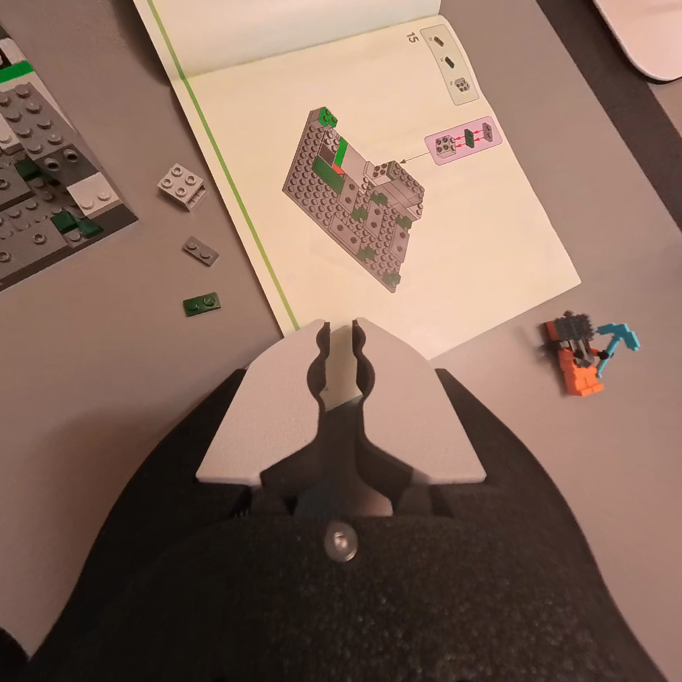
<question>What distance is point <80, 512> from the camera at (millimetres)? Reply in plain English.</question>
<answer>Maybe 127 mm.</answer>
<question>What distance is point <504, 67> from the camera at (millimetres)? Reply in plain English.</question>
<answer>Maybe 192 mm.</answer>
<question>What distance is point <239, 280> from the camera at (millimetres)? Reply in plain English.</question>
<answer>Maybe 151 mm.</answer>
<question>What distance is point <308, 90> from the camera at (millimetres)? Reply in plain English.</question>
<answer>Maybe 170 mm.</answer>
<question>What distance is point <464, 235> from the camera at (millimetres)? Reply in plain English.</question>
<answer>Maybe 171 mm.</answer>
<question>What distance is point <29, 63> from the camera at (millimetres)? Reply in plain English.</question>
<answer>Maybe 151 mm.</answer>
